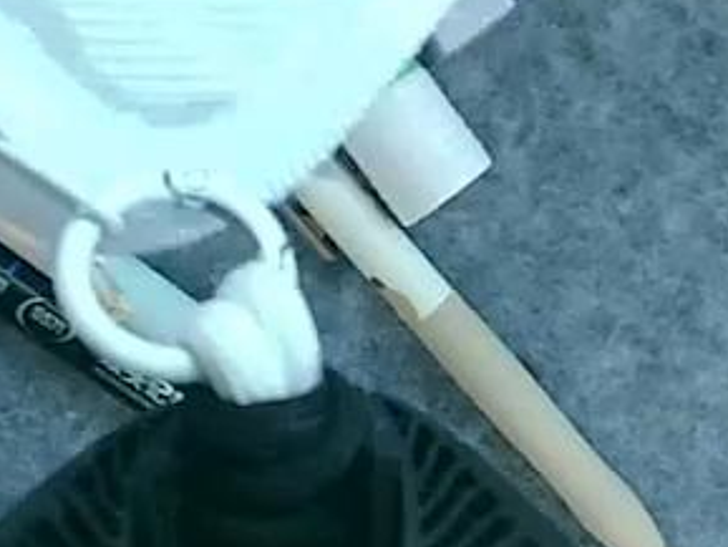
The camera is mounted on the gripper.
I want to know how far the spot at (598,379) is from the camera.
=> 21.8 centimetres
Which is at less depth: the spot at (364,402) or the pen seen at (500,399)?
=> the spot at (364,402)
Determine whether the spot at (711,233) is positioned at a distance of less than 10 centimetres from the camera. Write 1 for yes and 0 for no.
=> 0
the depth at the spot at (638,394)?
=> 21.8 centimetres
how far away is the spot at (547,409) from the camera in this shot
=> 21.1 centimetres
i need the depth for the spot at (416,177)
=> 19.7 centimetres
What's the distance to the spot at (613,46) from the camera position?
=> 21.3 centimetres
